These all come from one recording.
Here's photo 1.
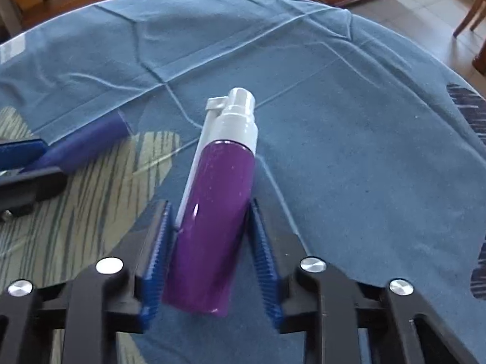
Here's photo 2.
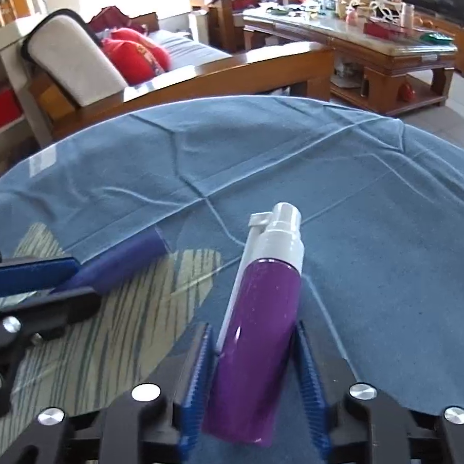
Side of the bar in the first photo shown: left.
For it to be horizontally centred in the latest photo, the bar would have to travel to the right.
